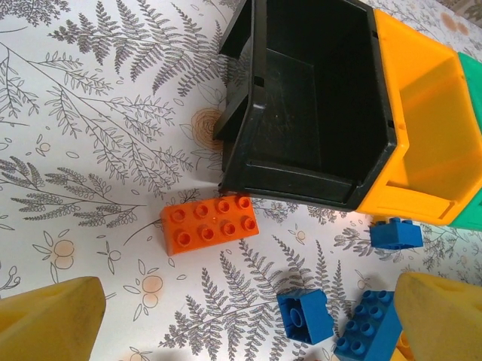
Fingertips: closer than 8 centimetres to the red-orange brick at pixel (209, 225)?
Answer:
nope
In the wrist image, what vertical offset does the black bin at pixel (315, 113) have from the end effector's pointing axis?
Answer:
0.3 centimetres up
L/R offset to the black bin at pixel (315, 113) from the tips?
Answer:
7.2 centimetres to the right
